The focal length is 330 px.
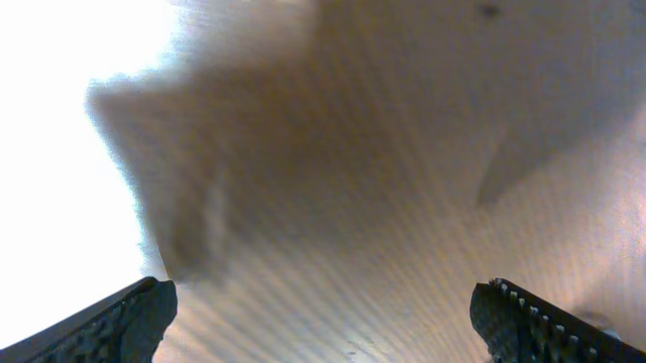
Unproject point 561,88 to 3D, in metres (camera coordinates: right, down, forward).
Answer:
(0.072, -0.029, 0.099)

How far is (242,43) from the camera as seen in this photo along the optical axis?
0.07m

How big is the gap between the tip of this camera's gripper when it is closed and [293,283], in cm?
2.4

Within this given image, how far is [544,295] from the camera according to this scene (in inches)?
6.17

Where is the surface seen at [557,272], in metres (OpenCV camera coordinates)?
(0.107, 0.042, 0.149)

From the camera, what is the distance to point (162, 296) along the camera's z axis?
0.322ft

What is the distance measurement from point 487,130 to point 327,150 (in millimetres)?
51

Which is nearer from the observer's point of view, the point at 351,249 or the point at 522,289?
the point at 522,289

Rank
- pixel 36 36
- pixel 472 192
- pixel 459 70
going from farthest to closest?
pixel 472 192, pixel 459 70, pixel 36 36

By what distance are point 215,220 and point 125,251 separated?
2.8 cm

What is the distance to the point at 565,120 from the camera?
106 mm

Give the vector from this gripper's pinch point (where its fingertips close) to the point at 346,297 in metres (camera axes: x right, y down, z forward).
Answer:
(0.009, 0.011, 0.031)

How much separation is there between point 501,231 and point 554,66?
0.202 feet

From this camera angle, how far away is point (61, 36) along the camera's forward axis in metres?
0.07

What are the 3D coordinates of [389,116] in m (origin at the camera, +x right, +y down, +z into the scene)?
(0.018, -0.018, 0.091)

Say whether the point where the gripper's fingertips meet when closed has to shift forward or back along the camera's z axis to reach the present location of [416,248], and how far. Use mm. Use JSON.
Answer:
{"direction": "forward", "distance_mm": 25}

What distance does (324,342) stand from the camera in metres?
0.14

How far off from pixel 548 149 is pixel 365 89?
0.07 metres

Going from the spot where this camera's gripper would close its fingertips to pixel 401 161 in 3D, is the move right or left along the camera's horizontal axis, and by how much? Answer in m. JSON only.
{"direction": "right", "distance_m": 0.024}

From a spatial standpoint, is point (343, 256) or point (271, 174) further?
point (343, 256)

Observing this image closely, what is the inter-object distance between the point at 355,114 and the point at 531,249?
102mm

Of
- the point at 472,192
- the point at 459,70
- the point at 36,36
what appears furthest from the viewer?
the point at 472,192

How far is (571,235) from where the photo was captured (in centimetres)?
13.7

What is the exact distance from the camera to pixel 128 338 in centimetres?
8.1

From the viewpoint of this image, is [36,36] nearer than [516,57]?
Yes

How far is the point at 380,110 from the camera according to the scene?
3.54 inches
